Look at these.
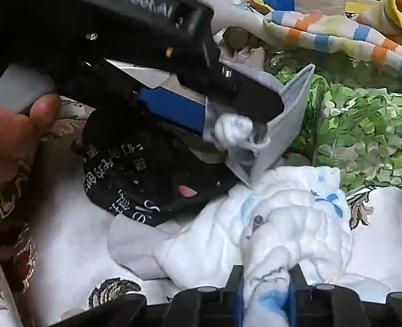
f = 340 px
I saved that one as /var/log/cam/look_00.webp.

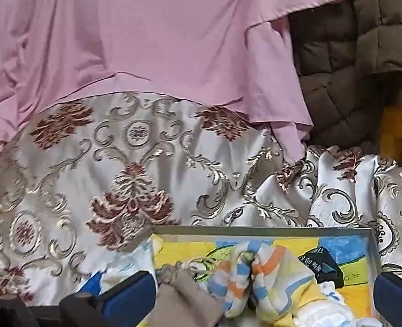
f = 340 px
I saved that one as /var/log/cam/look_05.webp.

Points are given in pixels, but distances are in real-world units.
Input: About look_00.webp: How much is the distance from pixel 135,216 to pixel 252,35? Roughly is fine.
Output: ~17 centimeters.
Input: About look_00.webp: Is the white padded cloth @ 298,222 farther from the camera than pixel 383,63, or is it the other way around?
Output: Pixel 383,63.
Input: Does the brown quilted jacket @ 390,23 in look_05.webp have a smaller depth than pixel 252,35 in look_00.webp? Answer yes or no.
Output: No.
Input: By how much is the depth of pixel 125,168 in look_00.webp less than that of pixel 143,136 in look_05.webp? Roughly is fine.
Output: 48 centimeters.
